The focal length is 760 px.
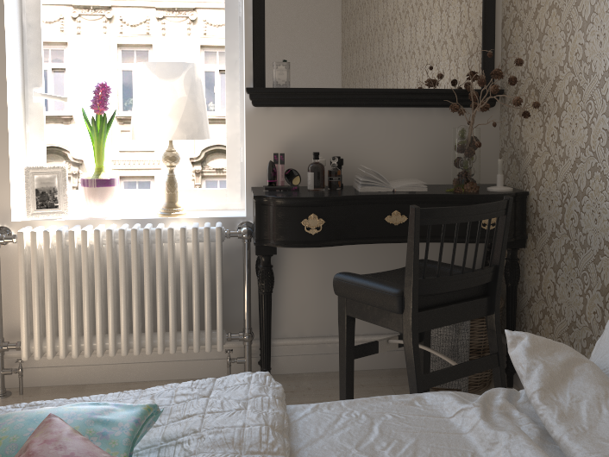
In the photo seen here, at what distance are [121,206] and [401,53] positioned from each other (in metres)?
1.43

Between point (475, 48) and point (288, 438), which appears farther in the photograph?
point (475, 48)

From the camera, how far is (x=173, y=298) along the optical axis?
314 centimetres

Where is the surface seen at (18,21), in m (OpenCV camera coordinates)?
(-1.22, -0.88, 3.27)

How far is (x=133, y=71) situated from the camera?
3392 millimetres

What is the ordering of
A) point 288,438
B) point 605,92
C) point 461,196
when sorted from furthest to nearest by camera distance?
1. point 461,196
2. point 605,92
3. point 288,438

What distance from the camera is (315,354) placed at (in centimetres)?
339

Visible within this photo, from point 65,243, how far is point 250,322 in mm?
809

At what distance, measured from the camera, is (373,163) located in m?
3.30

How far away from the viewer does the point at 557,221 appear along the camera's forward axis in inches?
109

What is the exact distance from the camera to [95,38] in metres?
3.36

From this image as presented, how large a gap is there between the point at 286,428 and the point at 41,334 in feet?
6.35

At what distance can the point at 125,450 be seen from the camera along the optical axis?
1.25 meters

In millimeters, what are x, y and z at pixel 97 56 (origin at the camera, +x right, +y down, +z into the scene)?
(-912, -760, 3369)

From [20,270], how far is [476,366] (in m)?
1.79

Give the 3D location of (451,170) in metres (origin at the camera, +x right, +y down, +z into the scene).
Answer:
(0.61, -0.24, 3.12)

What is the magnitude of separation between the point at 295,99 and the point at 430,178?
2.27ft

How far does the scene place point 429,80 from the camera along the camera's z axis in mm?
3262

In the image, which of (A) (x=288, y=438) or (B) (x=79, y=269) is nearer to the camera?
(A) (x=288, y=438)

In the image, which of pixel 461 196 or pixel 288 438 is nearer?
pixel 288 438

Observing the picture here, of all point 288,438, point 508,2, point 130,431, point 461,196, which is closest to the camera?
point 130,431

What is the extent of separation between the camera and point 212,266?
330 centimetres

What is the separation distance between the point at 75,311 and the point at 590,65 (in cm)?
215
